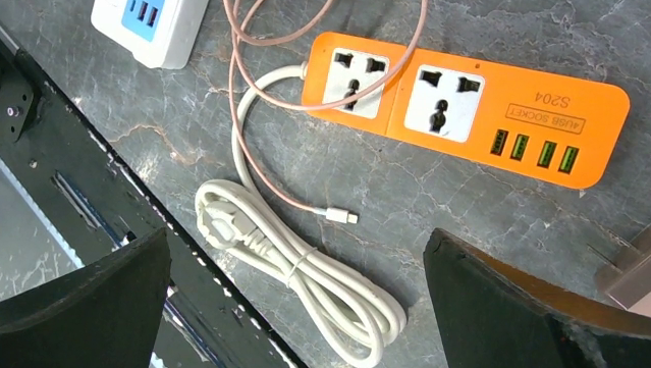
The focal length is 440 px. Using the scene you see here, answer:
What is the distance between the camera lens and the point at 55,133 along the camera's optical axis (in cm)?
40.5

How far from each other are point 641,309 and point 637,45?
0.125 metres

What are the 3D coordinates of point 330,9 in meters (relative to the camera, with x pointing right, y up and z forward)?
(0.003, 0.109, 0.278)

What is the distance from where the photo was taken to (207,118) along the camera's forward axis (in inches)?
13.01

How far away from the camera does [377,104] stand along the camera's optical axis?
0.243 m

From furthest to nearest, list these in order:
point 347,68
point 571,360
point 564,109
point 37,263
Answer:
point 37,263
point 347,68
point 564,109
point 571,360

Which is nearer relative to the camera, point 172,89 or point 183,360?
point 172,89

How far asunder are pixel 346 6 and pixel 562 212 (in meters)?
0.172

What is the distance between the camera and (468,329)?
4.43 inches

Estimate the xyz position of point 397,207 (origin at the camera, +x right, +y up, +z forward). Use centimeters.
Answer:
(4.5, -1.5, 28.1)

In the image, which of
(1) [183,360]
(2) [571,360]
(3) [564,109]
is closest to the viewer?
(2) [571,360]

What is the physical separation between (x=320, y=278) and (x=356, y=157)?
0.082 m

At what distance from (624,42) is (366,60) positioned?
0.124 metres

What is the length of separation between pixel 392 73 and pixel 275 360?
0.772 ft

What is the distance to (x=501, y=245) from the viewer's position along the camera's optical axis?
25.9 centimetres

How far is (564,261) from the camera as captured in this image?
0.809 ft

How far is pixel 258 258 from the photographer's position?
0.308 meters

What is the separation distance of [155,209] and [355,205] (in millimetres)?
182

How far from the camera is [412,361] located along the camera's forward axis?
294mm

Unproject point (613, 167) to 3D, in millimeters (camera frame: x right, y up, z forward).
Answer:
(146, 8, 230)

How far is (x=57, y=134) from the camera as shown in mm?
404

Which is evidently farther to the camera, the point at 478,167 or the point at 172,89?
the point at 172,89

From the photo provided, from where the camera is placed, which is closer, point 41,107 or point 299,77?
point 299,77
